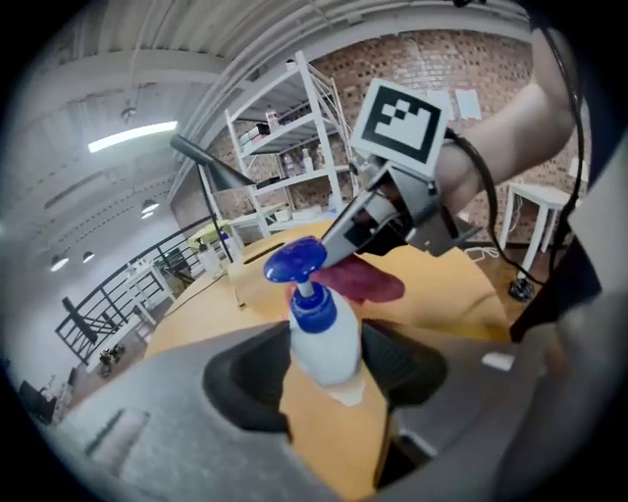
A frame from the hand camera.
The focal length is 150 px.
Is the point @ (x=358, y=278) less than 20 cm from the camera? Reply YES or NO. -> YES
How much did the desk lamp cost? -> Can't tell from the photo.
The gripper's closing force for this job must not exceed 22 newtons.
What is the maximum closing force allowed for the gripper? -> The closing force must not exceed 22 newtons.
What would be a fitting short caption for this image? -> Gripping a pump bottle in a workshop
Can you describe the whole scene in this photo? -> A fisheye view shows a gripper holding a white bottle with a blue pump top above a light wooden table. A person's arm reaches in from the right with a device bearing a black-and-white square marker. Behind them are white shelves, a brick wall, a dark railing and a white ceiling with lights.
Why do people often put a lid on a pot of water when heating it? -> A lid traps heat and steam, so the water boils sooner.
